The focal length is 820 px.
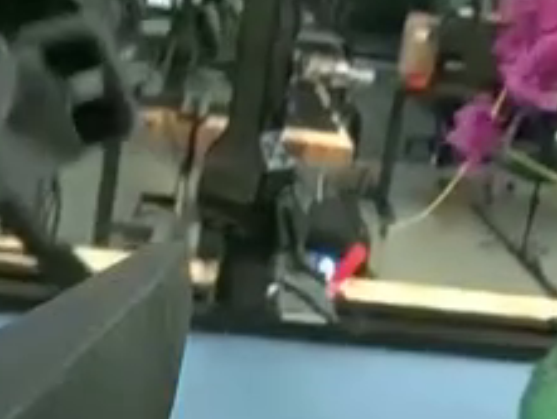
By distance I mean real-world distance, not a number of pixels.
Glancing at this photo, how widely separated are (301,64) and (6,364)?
0.63 meters

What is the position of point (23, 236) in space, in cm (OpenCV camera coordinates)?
(-22.0, 2.1, 75.6)

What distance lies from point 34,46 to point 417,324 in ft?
1.62

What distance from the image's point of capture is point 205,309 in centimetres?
72.8

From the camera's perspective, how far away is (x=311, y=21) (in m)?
0.67

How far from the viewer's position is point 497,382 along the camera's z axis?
2.316 ft

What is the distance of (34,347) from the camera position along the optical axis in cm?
7.7

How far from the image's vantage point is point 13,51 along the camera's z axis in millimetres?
361

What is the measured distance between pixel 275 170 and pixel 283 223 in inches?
1.93

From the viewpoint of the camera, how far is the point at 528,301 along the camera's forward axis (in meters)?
0.83

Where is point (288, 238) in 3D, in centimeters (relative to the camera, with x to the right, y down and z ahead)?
(1.2, 2.4, 71.7)

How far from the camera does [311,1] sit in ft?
2.18

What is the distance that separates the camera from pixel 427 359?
0.73m

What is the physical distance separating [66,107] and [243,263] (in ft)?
1.23

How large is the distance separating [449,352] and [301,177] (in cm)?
21.6

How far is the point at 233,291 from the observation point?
0.73 metres

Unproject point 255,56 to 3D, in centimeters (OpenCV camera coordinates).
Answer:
(-1.7, -12.6, 67.3)
